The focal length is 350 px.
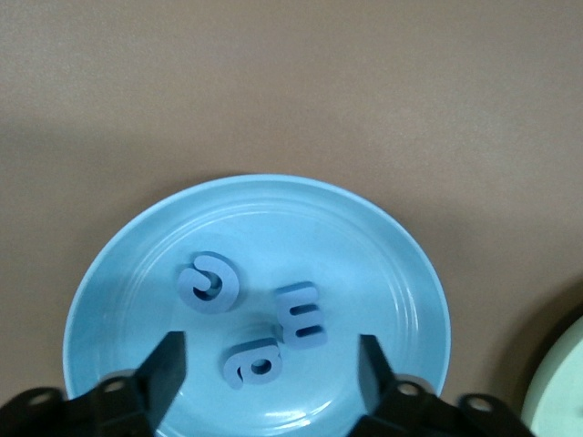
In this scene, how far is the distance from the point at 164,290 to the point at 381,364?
4.62 inches

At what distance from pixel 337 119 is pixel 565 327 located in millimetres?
199

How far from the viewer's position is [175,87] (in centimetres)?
17.2

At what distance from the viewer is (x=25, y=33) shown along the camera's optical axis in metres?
0.160

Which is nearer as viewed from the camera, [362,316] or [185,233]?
[185,233]

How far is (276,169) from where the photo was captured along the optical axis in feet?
0.608

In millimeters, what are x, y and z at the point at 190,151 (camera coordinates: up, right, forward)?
(36, -52, 179)

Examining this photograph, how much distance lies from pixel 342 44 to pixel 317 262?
0.369 ft

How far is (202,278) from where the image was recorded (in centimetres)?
17.9

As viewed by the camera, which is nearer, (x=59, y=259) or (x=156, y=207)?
(x=156, y=207)

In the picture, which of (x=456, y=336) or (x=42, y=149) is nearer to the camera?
(x=42, y=149)

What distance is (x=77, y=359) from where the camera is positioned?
0.561 ft

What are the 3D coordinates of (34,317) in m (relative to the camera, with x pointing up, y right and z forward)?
(-0.051, -0.141, 0.189)

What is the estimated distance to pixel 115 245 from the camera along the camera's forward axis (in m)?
0.158

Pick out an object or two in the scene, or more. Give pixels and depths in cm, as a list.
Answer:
- blue plate [401,272]: 18.8 cm

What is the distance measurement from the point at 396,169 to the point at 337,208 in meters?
0.044

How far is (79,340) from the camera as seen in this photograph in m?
0.170

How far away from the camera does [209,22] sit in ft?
0.548
